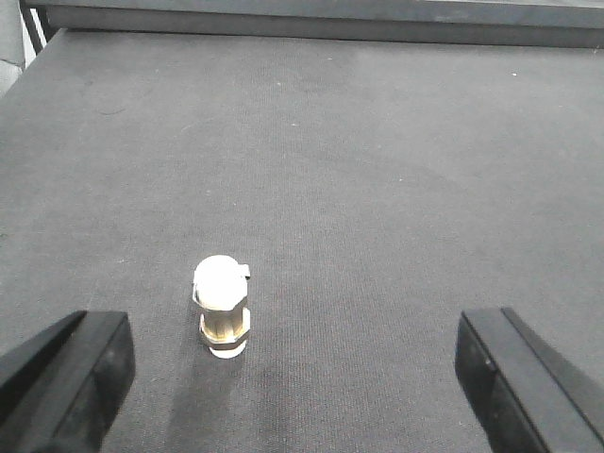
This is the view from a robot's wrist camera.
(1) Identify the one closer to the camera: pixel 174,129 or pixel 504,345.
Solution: pixel 504,345
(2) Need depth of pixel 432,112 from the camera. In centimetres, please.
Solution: 70.4
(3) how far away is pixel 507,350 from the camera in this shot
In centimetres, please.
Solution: 9.0
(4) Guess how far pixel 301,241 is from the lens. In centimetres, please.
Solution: 49.4
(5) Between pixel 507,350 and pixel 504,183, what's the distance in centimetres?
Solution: 55.2
